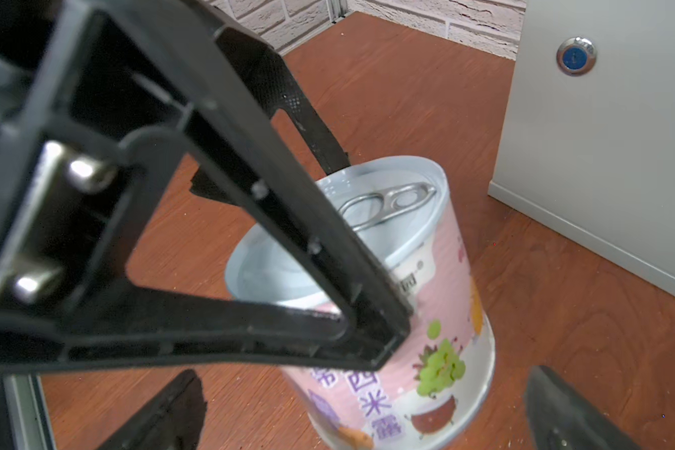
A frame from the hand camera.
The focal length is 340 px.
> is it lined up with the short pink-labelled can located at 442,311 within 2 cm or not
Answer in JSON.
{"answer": false}
